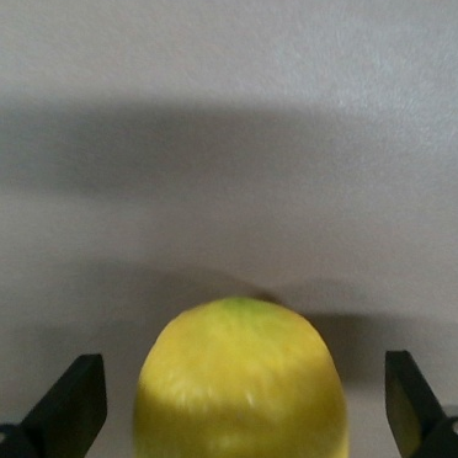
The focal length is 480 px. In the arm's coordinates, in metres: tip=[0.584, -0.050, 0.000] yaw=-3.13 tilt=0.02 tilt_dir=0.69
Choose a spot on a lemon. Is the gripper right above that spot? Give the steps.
Lemon: at (240, 399)
Going straight down, the gripper lands at: (246, 358)
Gap right in the picture ≈ 0.002 m
Gap up in the picture ≈ 0.012 m (measured in the arm's xy plane; from this camera angle, the point appears below the landing spot)
Picture right, in the arm's axes = (cos(yaw), sin(yaw)) = (cos(-3.13), sin(-3.13)) = (-1.000, -0.012)
Picture up, in the arm's axes = (-sin(yaw), cos(yaw)) = (0.012, -1.000)
Move = gap right × picture right + gap up × picture up = 0.002 × (-1.000, -0.012) + 0.012 × (0.012, -1.000) = (-0.002, -0.012) m
New position = tip + move = (0.584, -0.050) + (-0.002, -0.012) = (0.582, -0.062) m
Distance to move = √((-0.002)² + (-0.012)²) = 0.012 m
Lined up (within 0.02 m)? 0.012 < 0.02, so yes
